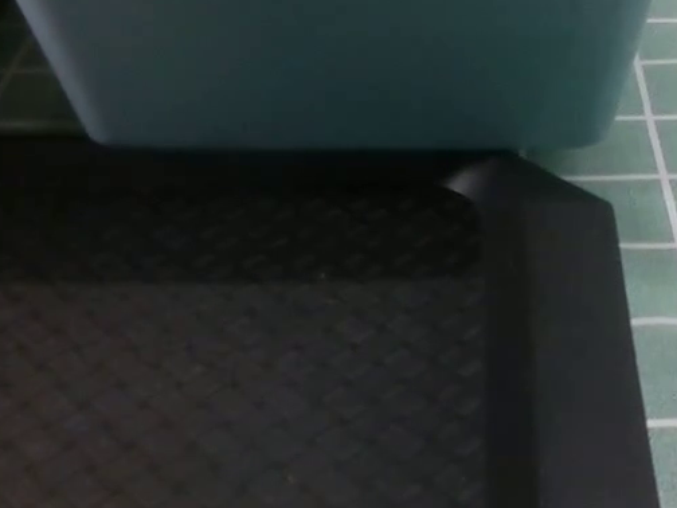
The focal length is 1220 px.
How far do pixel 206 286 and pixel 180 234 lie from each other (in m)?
0.028

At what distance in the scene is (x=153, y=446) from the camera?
31.6 centimetres

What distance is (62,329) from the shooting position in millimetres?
357

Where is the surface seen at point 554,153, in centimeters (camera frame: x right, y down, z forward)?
(7.4, -3.5, 41.7)

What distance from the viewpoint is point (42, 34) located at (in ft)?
1.246

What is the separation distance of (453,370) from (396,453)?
0.034 metres

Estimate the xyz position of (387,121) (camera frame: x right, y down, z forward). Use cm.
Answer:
(1.5, -4.2, 39.0)

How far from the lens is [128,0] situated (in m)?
0.362

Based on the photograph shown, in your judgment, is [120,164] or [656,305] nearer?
[656,305]

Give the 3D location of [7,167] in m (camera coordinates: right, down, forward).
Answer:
(-0.103, -0.027, 0.417)

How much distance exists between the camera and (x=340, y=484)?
0.299 m

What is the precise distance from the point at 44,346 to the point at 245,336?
0.174 ft

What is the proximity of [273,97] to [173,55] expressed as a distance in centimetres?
3.1

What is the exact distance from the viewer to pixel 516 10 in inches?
13.76

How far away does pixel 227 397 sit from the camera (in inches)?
12.95

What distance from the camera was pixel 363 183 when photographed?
1.311 ft

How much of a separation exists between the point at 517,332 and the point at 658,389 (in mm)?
44

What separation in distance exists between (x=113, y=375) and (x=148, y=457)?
3.4cm

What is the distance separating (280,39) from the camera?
367 mm

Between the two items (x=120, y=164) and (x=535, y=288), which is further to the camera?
(x=120, y=164)

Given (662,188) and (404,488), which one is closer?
(404,488)
